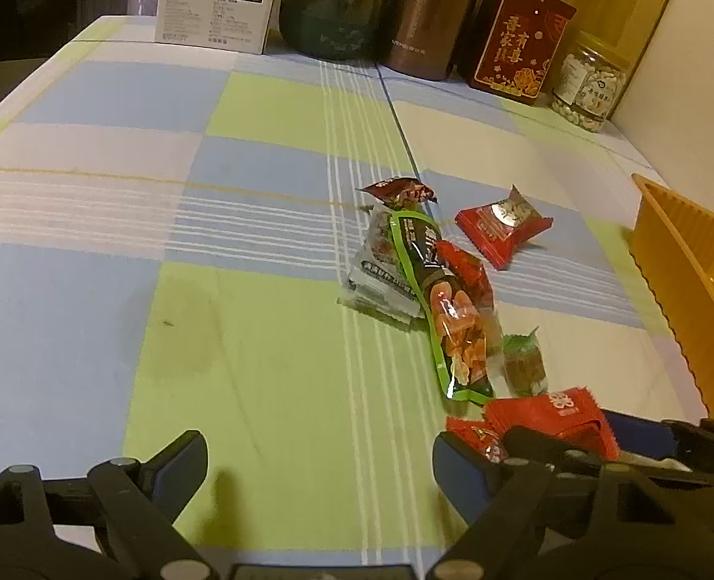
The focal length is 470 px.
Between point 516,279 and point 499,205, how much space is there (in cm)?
5.5

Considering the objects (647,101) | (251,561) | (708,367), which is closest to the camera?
(251,561)

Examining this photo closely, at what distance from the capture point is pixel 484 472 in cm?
10.4

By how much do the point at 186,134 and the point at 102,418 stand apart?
0.802ft

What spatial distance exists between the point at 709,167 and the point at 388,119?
0.490 metres

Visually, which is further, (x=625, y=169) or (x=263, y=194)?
(x=625, y=169)

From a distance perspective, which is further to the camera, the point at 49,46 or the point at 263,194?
the point at 49,46

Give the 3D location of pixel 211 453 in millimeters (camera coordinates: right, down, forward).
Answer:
(-60, 67, 178)

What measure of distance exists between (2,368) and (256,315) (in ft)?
0.433

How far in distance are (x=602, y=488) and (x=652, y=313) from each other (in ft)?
1.097

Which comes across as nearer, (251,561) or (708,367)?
(251,561)

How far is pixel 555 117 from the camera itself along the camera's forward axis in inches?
24.45

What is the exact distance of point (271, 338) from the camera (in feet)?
0.749

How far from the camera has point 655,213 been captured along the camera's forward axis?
347mm

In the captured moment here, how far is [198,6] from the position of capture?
44.0 cm

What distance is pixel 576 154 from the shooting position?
1.770 ft

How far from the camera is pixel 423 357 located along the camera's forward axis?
24.8cm

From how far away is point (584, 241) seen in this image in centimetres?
38.7

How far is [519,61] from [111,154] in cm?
52.5

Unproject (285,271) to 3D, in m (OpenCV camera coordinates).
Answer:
(-0.040, -0.011, 0.263)

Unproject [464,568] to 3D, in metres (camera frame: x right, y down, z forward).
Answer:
(0.017, 0.041, 0.059)

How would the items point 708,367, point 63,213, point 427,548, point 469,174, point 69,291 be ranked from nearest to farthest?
point 427,548, point 69,291, point 63,213, point 708,367, point 469,174

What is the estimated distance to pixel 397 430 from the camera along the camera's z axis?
0.696 feet
